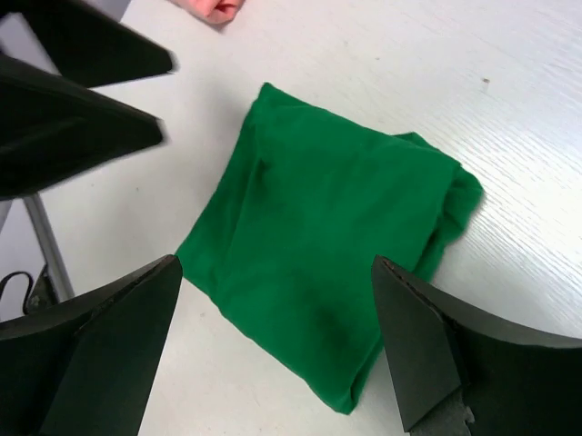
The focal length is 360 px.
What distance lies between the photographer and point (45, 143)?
0.17 meters

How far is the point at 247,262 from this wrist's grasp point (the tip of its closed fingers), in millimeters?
136

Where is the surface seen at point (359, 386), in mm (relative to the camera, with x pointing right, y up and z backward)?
(47, -112, -244)

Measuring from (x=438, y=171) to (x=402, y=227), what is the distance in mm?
39

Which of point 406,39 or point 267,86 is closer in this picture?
point 406,39

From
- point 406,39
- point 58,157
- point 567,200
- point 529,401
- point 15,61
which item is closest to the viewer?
point 529,401

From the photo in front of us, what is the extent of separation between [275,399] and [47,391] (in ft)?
0.92

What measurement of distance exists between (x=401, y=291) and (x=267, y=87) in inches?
9.74

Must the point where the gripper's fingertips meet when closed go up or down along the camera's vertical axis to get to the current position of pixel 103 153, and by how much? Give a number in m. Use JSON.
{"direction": "up", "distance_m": 0.052}

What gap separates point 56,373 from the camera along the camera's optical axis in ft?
0.23

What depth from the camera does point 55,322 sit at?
0.08 meters

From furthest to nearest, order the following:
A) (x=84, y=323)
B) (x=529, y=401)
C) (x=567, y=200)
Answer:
1. (x=567, y=200)
2. (x=84, y=323)
3. (x=529, y=401)

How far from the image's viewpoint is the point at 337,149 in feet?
0.84

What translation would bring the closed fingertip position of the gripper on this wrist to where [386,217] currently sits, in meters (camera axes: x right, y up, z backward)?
(0.066, 0.020, -0.076)

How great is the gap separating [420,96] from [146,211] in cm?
34.5

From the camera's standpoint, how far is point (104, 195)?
1.690 feet

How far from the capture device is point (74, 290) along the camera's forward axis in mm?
539

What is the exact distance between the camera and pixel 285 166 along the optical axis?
28.0cm

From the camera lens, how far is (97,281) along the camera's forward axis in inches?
19.81

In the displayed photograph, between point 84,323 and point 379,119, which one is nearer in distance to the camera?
point 84,323

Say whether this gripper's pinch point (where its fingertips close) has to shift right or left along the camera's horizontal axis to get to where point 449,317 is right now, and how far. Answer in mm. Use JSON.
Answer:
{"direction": "right", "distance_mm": 43}

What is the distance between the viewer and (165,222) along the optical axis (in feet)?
1.40

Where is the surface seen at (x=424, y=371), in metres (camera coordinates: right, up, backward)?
(0.035, -0.039, -0.093)

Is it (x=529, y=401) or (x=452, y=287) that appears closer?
(x=529, y=401)

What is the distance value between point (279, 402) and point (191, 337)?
12.6 centimetres

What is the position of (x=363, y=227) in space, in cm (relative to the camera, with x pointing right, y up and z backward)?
(4.8, -0.3, -23.8)

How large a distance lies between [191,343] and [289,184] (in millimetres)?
221
